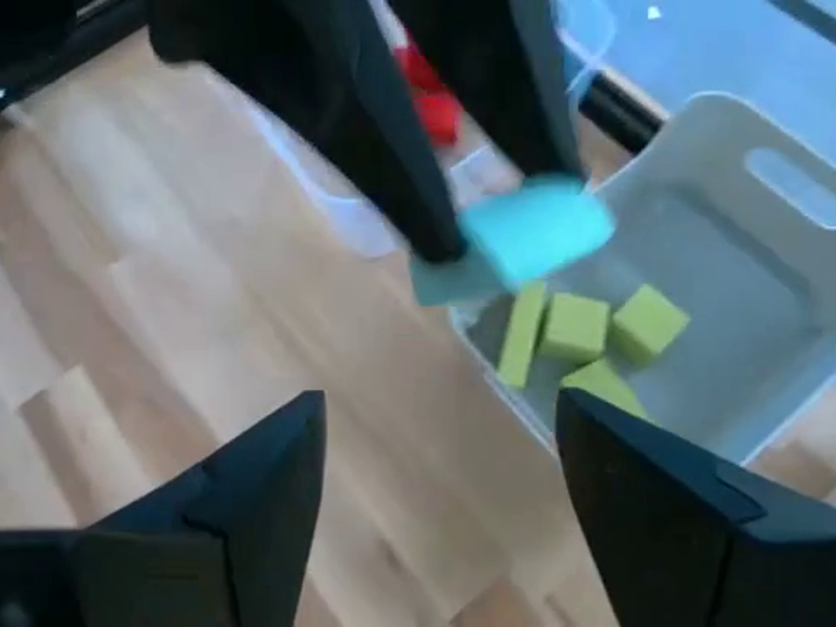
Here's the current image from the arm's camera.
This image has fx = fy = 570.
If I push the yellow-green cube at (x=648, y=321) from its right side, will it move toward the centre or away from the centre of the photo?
Toward the centre
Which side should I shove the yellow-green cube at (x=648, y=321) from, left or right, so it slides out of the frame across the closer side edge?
Left
